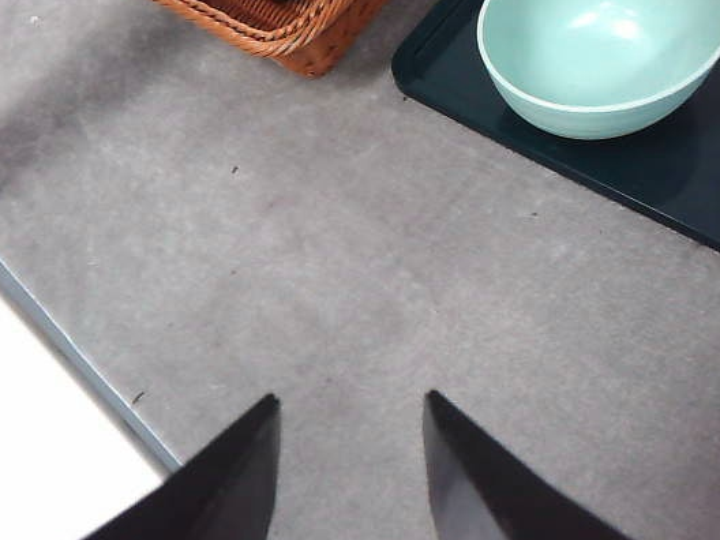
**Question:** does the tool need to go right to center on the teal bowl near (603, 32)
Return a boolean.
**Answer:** true

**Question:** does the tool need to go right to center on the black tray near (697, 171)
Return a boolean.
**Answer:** true

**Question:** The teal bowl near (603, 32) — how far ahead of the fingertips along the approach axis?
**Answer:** 0.279 metres

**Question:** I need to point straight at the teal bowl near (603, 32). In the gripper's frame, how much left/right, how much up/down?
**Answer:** 0.147 metres right, 0.069 metres up

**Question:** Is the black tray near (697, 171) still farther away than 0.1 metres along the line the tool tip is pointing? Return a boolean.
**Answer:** true

